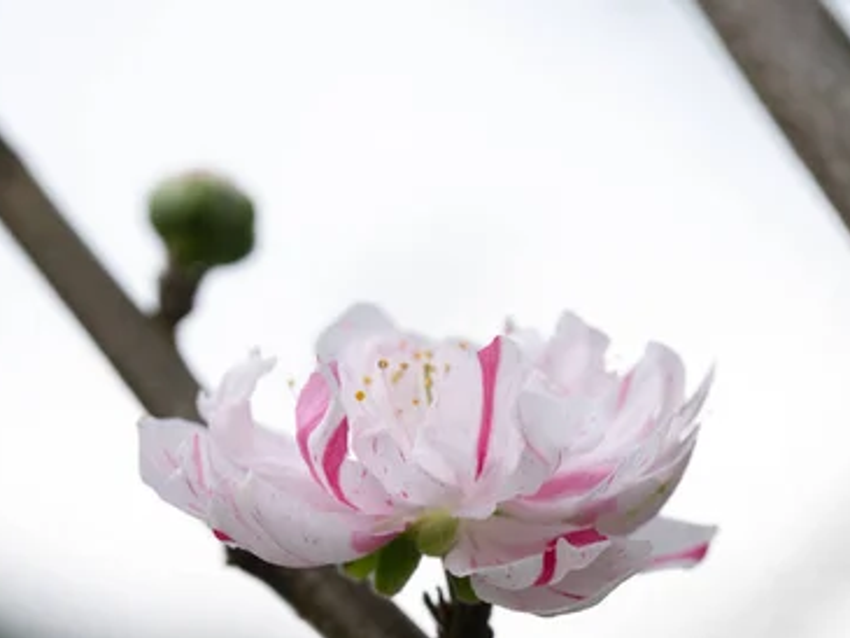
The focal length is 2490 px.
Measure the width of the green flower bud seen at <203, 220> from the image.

about 8 millimeters

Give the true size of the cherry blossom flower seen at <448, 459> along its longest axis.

about 37 millimeters

